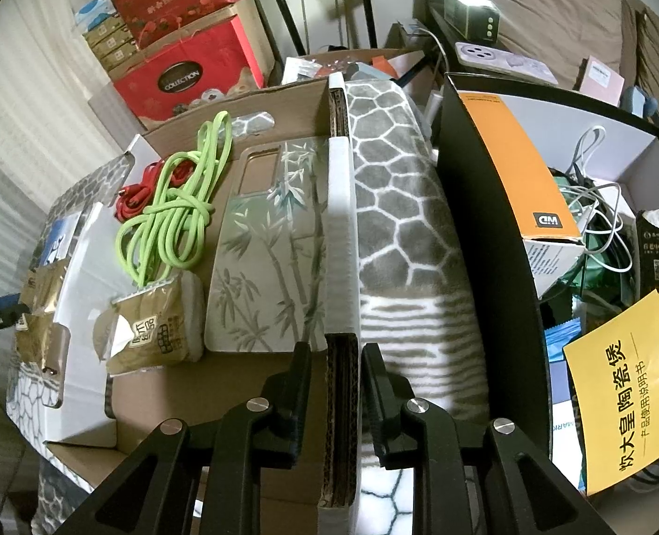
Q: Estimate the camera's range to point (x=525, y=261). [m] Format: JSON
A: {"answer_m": 0.091}
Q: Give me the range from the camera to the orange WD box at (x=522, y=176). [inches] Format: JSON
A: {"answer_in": 4.6}
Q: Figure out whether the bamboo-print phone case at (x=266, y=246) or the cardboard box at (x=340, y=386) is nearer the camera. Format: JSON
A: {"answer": "cardboard box"}
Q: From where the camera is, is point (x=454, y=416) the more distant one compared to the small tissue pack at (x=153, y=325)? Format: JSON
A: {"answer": false}
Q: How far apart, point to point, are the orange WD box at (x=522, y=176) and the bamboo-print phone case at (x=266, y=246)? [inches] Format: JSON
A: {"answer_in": 5.8}
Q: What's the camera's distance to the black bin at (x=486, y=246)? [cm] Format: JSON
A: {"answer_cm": 13.2}
